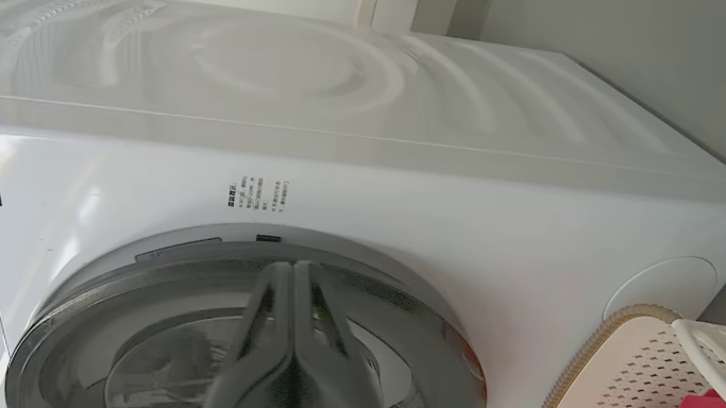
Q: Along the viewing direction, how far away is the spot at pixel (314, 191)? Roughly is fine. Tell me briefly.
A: Around 409 mm.
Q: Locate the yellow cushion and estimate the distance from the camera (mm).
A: I can't find the yellow cushion in this picture.
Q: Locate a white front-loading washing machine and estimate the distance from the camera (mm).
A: (341, 164), 403 mm
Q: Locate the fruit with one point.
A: This photo doesn't show any fruit.
